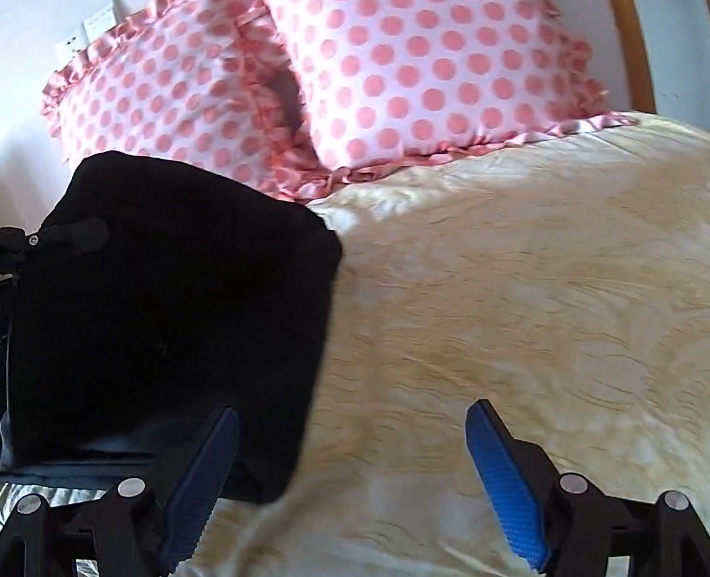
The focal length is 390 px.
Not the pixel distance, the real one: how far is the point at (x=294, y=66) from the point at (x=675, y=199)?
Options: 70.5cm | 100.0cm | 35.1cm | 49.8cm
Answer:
49.8cm
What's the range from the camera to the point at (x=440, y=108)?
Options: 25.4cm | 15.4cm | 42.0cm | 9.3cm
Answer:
42.0cm
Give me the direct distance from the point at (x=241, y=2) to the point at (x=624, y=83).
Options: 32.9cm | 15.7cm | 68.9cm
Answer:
68.9cm
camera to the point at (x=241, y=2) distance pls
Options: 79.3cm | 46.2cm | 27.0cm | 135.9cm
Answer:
46.2cm
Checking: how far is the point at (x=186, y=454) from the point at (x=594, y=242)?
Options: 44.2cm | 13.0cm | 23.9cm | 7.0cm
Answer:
23.9cm
